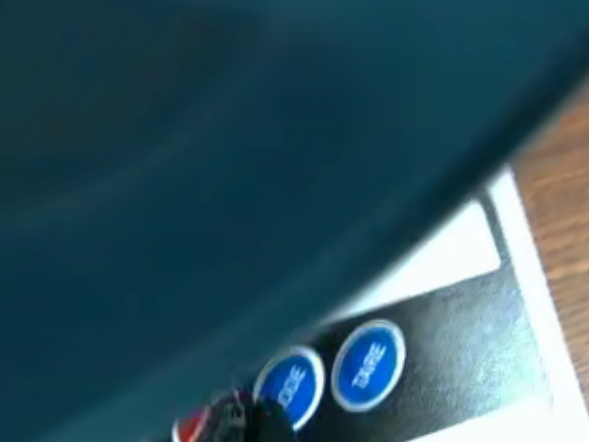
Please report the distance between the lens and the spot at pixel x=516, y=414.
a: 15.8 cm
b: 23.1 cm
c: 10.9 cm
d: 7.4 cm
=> c
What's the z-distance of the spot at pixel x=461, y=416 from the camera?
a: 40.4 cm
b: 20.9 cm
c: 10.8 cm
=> c
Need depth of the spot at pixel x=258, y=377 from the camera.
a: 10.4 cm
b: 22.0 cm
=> a
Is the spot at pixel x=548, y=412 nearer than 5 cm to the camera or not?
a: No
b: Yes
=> a
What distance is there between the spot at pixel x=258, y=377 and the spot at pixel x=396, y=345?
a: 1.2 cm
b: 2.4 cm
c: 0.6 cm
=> b
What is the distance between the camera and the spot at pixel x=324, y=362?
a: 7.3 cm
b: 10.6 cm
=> b
